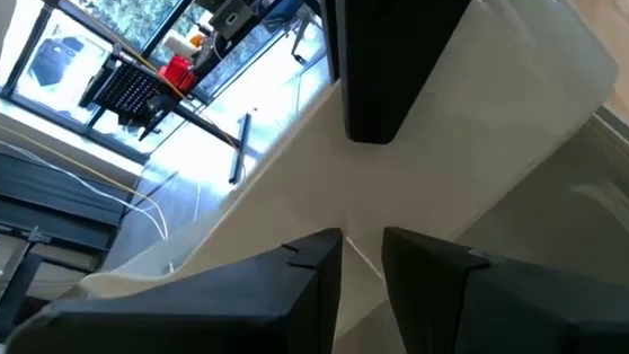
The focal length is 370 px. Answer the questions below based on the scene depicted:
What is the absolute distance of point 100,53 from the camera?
132.74 inches

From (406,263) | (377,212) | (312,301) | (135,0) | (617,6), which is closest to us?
(312,301)

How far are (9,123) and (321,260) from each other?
182.52 inches

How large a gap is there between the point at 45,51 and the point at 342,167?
4.16m

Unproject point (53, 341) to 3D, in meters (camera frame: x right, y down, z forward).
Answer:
(-0.025, 0.016, 0.036)

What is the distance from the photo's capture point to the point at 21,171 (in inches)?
146.56

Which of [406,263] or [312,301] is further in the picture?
[406,263]

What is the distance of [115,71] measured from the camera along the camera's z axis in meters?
2.09

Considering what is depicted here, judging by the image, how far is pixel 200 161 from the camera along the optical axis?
11.599 feet

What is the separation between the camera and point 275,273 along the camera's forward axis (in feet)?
0.22

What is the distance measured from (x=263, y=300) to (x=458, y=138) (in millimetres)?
92

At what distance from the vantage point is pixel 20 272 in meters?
2.62

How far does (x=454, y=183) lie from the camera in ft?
0.41

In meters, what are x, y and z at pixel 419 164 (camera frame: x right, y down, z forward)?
(0.036, -0.004, 0.123)

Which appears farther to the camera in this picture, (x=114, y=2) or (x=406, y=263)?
(x=114, y=2)

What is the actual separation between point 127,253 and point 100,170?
109.0cm

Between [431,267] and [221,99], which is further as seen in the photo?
[221,99]

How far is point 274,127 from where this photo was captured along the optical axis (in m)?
2.75

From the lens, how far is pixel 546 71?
11.1cm

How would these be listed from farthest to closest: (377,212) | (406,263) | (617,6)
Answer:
(617,6)
(377,212)
(406,263)

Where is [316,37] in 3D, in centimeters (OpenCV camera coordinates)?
(1.7, -114.5, 301.2)

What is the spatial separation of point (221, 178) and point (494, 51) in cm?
298.5

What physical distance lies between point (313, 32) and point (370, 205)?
323.9cm
